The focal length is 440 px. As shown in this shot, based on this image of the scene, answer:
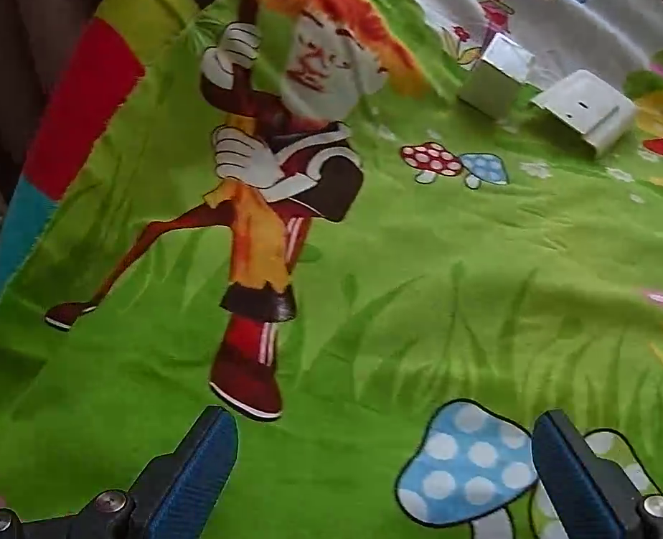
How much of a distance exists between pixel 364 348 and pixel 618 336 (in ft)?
0.36

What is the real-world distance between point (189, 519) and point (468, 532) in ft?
0.27

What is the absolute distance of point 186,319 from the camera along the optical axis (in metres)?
0.15

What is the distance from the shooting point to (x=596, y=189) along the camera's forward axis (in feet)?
0.75

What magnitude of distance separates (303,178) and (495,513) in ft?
0.57

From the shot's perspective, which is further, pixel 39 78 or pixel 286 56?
pixel 39 78

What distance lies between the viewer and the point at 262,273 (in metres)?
0.17

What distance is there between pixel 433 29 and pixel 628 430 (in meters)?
0.29

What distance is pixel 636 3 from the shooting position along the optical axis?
11.48 inches

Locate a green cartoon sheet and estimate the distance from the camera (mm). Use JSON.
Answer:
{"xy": [462, 298], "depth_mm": 177}

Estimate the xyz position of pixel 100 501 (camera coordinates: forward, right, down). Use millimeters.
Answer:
(72, -48, 45)

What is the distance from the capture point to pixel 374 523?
0.377ft

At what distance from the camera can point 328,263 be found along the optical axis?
187 millimetres

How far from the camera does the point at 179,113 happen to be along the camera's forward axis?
18.6 centimetres

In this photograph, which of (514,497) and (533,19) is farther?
(533,19)

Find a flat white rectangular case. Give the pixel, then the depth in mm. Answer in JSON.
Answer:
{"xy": [586, 109], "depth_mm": 261}

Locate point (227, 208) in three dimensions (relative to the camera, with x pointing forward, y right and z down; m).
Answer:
(0.197, -0.047, -0.028)

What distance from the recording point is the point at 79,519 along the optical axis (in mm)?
65

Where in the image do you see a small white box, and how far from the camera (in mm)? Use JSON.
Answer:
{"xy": [496, 74], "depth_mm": 253}

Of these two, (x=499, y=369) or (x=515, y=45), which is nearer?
(x=499, y=369)
